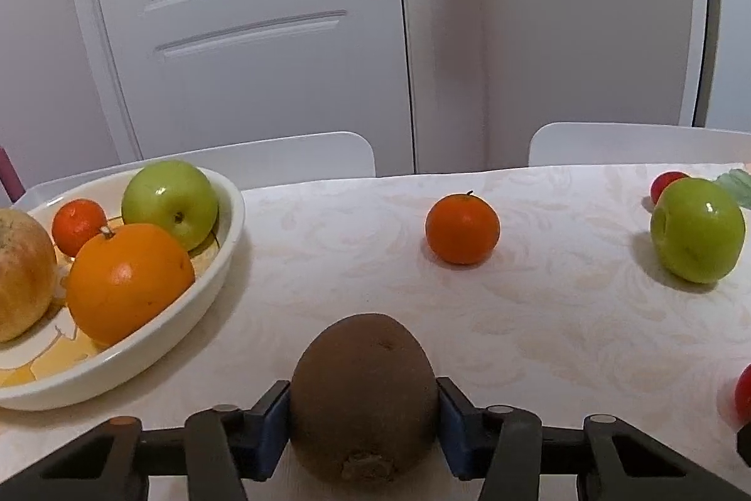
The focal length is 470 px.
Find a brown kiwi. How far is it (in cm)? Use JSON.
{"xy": [365, 406], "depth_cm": 12.4}
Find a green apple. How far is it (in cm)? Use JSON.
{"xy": [696, 225], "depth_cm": 17.8}
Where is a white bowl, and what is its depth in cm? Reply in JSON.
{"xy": [135, 352], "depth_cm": 16.4}
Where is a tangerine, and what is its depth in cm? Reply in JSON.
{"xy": [131, 273], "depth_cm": 17.1}
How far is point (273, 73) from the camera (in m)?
1.063
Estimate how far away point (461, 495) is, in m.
0.139
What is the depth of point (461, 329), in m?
0.198
